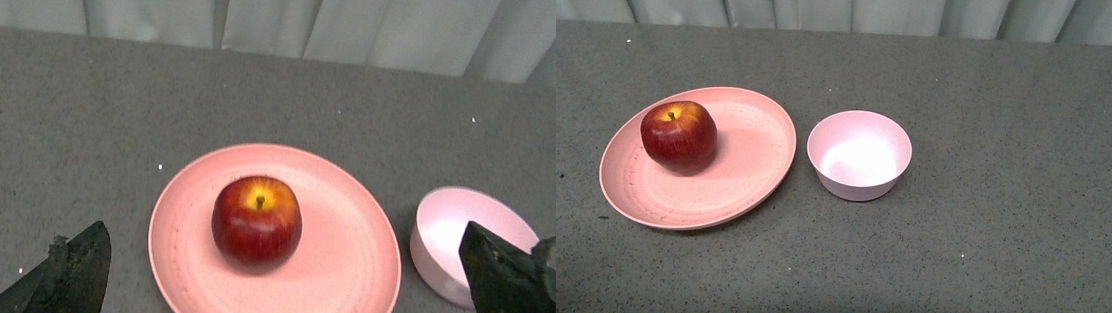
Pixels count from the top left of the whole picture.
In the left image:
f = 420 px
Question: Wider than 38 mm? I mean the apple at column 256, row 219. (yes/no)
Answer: Yes

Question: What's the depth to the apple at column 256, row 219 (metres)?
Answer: 0.335 m

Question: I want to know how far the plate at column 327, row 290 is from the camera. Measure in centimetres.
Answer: 37.7 cm

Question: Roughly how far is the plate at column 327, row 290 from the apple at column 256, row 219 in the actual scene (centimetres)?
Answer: 10.4 cm

